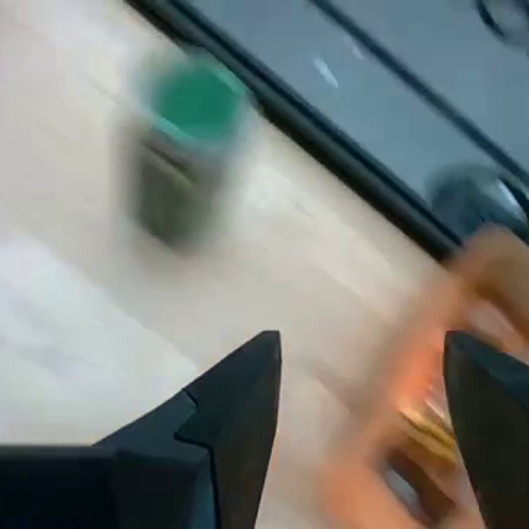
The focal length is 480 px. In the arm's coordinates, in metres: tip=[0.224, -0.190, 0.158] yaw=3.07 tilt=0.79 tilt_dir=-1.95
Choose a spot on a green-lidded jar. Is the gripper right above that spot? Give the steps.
Green-lidded jar: pixel (194, 96)
Spot straight below the gripper: (244, 413)
Gap right in the picture ≈ -0.046 m
Gap up in the picture ≈ 0.111 m
Picture right, in the arm's axes = (cos(yaw), sin(yaw)) = (cos(3.07), sin(3.07)) = (-0.997, 0.072)
Picture up, in the arm's axes = (-sin(yaw), cos(yaw)) = (-0.072, -0.997)
Move = gap right × picture right + gap up × picture up = -0.046 × (-0.997, 0.072) + 0.111 × (-0.072, -0.997) = (0.038, -0.114) m
Target = tip + move = (0.224, -0.190) + (0.038, -0.114) = (0.262, -0.304) m
Length of the move = √(0.038² + (-0.114)²) = 0.120 m
Lined up (within 0.02 m)? 0.120 ≥ 0.02, so no
